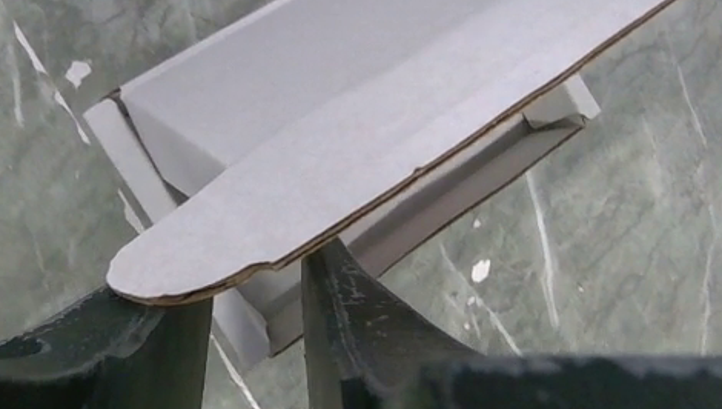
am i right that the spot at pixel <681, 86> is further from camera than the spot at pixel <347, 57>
Yes.
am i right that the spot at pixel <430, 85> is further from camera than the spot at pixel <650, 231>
No.
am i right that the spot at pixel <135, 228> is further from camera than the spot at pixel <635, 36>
No.
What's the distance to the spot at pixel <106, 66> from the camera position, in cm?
19.0
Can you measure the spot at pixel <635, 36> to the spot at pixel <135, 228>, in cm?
19.5
